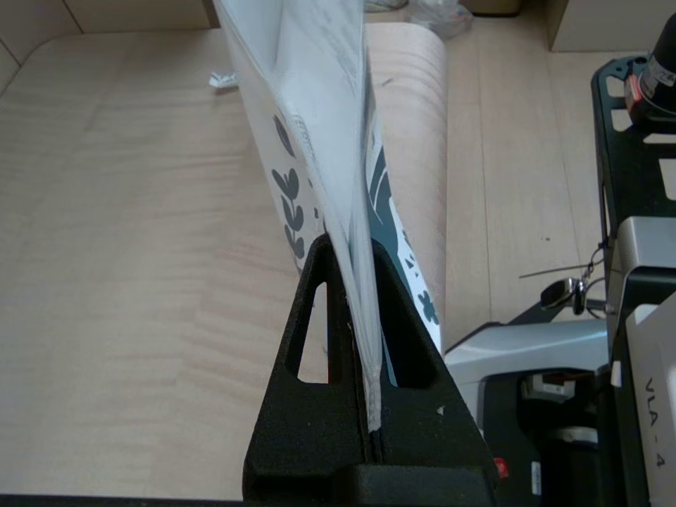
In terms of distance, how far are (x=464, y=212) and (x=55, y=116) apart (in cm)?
95.7

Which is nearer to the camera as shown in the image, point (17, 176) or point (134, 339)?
point (134, 339)

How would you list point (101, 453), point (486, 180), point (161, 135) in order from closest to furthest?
point (101, 453), point (161, 135), point (486, 180)

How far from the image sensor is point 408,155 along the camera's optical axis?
0.291 metres

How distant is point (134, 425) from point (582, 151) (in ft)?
4.226

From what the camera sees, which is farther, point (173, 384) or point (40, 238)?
point (40, 238)

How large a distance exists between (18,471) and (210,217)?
0.528 feet

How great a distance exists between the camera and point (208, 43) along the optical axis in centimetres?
36.4

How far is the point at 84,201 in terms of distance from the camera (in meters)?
0.290

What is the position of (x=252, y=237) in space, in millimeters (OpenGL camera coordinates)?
(-50, 9, -266)

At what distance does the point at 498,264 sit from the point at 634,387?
2.316 ft

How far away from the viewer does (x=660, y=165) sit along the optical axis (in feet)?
1.497

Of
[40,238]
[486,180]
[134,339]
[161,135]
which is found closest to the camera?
[134,339]

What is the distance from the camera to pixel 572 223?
110.9 centimetres

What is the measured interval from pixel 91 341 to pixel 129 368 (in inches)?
1.15

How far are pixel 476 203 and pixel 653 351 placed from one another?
0.835 meters

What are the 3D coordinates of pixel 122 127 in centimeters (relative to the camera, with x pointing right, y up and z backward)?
(-15.4, 9.0, -32.2)

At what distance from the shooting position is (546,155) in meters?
1.222

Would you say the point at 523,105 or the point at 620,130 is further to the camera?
the point at 523,105

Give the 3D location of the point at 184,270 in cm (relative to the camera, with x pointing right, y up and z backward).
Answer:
(-8.7, -1.0, -25.8)

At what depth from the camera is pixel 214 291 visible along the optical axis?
0.249 m

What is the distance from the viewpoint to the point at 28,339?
0.794 feet

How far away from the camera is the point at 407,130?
30.1cm
